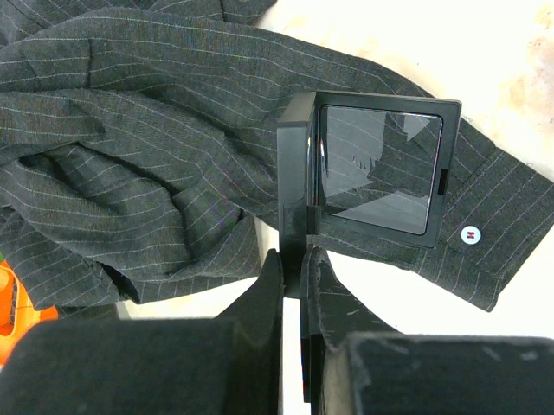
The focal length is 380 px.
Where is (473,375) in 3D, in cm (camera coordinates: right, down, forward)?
(1.6, 1.4, 3.0)

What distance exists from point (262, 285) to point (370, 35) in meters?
0.21

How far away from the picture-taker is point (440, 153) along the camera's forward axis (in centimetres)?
15.8

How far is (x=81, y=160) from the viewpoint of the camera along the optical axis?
0.26 m

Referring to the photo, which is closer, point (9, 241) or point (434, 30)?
point (434, 30)

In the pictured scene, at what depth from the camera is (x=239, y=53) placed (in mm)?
221

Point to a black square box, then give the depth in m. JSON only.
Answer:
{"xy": [373, 164], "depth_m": 0.172}

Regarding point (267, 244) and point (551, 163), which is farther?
point (267, 244)

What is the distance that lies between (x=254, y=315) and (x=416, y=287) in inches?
7.74

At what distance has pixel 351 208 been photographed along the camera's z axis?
18.5cm

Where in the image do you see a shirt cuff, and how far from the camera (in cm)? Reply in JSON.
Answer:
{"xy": [481, 233], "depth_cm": 22.0}

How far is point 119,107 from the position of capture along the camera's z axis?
24.1cm

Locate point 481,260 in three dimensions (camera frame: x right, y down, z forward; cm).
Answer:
(12.3, 3.2, 21.6)

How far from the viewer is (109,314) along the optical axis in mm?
348

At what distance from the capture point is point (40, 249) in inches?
11.87

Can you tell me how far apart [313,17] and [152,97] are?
12.7 centimetres

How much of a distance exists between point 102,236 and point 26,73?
108 mm

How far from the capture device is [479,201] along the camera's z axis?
0.22m

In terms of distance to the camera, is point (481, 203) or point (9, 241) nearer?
point (481, 203)
